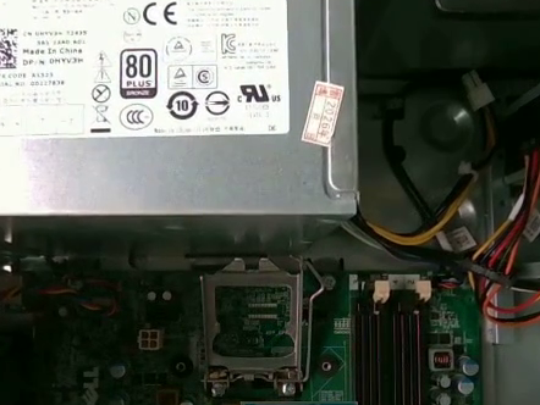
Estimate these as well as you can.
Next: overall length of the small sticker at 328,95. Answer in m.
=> 0.014 m.
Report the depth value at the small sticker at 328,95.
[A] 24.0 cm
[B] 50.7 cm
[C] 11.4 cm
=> [C]
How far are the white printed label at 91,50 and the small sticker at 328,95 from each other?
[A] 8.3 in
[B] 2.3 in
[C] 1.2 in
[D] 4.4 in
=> [B]
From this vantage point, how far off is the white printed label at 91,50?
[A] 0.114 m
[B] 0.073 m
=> [A]
